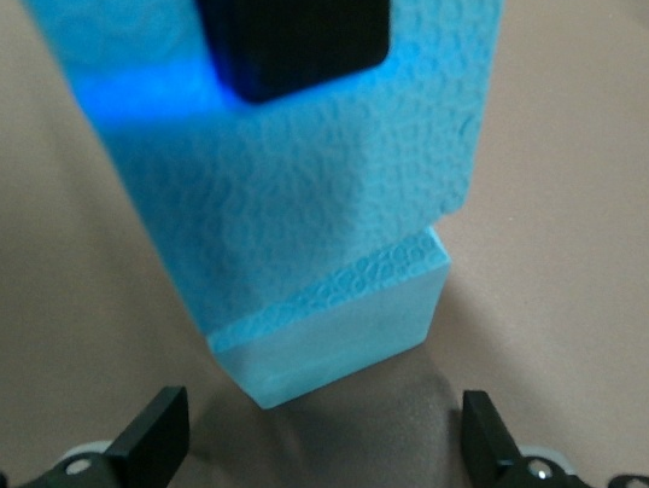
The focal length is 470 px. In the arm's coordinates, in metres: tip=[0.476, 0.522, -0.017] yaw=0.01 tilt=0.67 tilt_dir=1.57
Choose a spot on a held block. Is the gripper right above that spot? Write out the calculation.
Held block: at (333, 144)
Going straight down, the gripper lands at: (329, 400)
Error right in the picture: about 0.006 m
Error up in the picture: about 0.015 m
Picture right, in the arm's axes = (cos(yaw), sin(yaw)) = (cos(0.01), sin(0.01)) = (1.000, 0.010)
Picture up, in the arm's axes = (-sin(yaw), cos(yaw)) = (-0.010, 1.000)
Move = error right * picture right + error up * picture up = 0.006 * (1.000, 0.010) + 0.015 * (-0.010, 1.000) = (0.006, 0.015) m
Goal = tip + move = (0.476, 0.522) + (0.006, 0.015) = (0.482, 0.537) m
Length of the move = sqrt(0.006^2 + 0.015^2) = 0.016 m
Lined up (within 0.02 m)? 0.016 < 0.02, so yes
